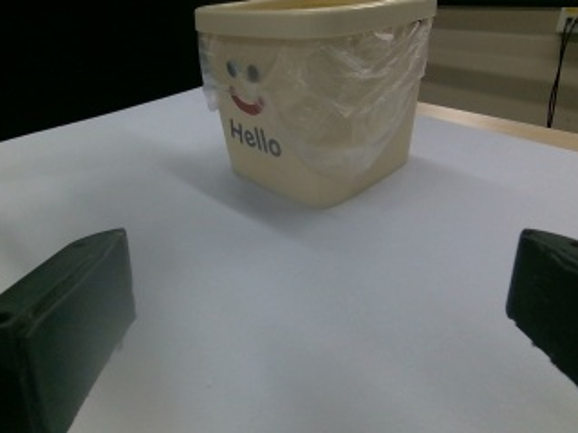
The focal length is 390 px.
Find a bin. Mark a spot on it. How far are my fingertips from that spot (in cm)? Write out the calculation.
Where the fingertips would meet: pixel (314, 239), depth ≈ 11.2 cm
Bin: pixel (313, 64), depth ≈ 25.9 cm
Forward = object depth - fingertip depth = 25.9 - 11.2 = 14.7 cm
Right of the fingertips ≈ 1.1 cm
Down from the fingertips ≈ -10.7 cm
Straight-line distance = sqrt(forward^2 + right^2 + down^2) = sqrt(14.7^2 + 1.1^2 + (-10.7)^2) = 18.2 cm
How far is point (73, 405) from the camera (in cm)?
6.6
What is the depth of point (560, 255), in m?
0.077
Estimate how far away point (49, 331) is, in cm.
6.0
